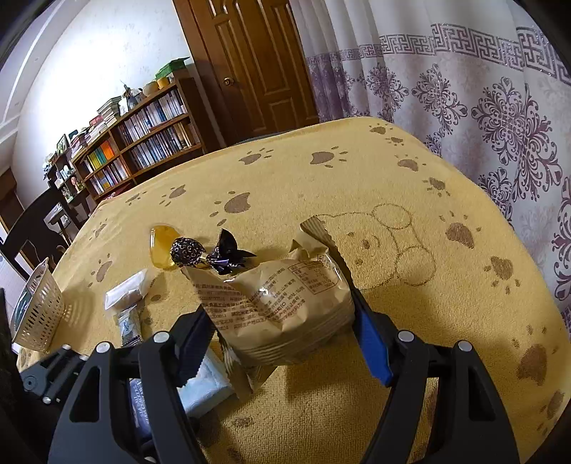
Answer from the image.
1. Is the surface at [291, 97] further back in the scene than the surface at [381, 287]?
yep
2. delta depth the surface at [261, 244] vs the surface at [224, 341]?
12.8 cm
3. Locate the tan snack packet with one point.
[282, 303]
